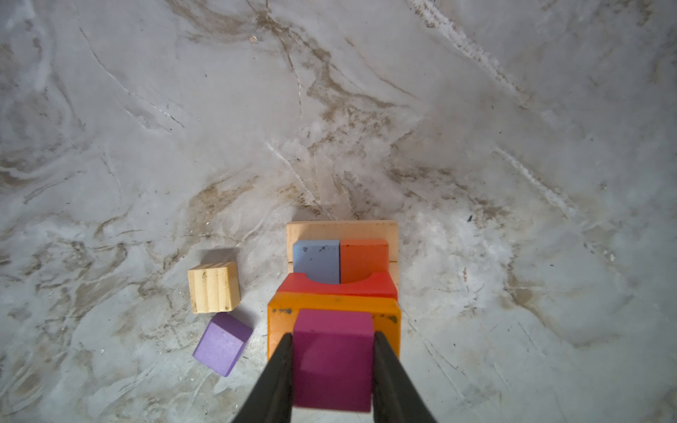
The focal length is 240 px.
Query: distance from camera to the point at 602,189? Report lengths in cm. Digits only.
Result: 16.1
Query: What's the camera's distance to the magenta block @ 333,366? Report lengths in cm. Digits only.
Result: 8.5
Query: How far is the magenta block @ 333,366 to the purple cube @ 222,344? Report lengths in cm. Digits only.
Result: 12.1
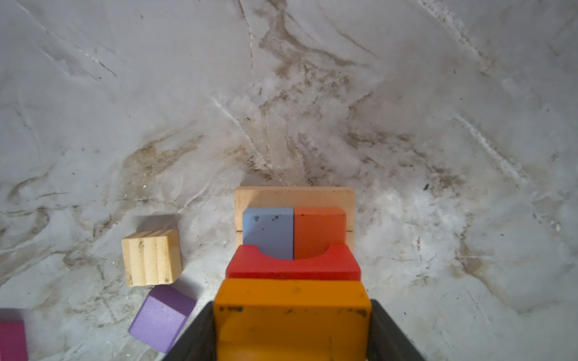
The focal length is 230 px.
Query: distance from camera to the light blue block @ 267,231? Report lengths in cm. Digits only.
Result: 13.1
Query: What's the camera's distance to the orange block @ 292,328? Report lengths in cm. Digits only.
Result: 8.3
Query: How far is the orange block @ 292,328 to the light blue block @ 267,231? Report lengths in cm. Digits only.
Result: 5.4
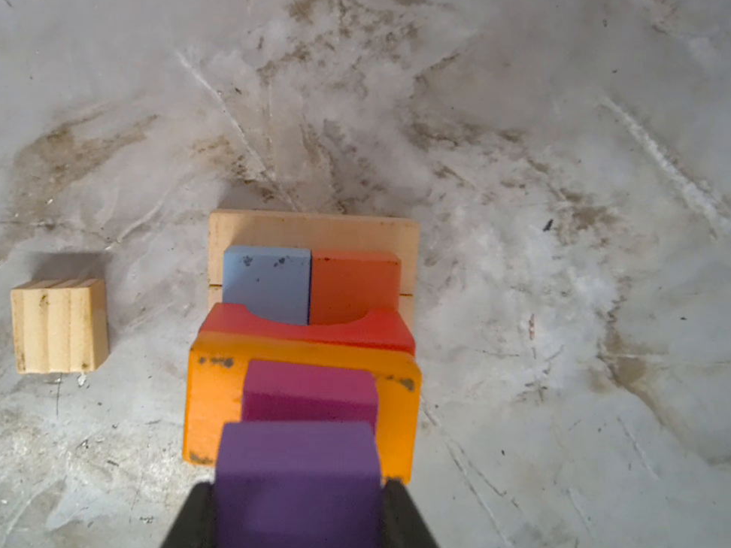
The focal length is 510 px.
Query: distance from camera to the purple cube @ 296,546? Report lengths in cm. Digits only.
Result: 9.1
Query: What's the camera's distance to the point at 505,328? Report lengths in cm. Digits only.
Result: 21.1
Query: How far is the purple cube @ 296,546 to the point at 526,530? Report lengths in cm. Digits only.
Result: 16.8
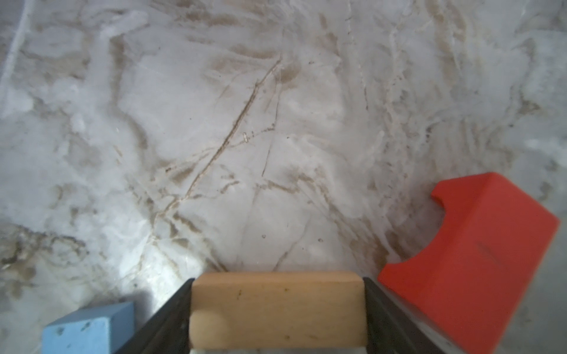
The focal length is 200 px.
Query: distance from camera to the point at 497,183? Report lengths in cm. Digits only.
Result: 8.0
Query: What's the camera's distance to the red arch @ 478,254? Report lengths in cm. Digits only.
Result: 7.5
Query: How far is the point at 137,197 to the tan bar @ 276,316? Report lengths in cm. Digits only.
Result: 8.9
